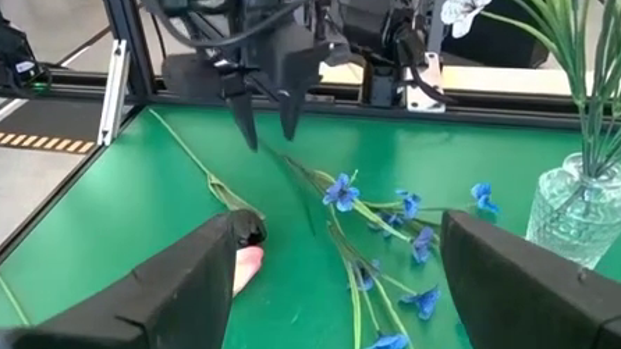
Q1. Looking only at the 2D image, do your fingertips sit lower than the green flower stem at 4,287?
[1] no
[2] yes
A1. [1]

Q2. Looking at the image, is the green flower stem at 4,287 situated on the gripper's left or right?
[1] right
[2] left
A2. [2]

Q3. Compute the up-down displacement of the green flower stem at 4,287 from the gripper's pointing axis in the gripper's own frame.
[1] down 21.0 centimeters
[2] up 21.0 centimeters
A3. [1]

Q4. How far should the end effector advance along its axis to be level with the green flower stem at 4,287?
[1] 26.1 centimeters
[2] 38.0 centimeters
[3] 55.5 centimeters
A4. [1]

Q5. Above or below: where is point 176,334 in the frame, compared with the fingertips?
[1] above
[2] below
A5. [2]

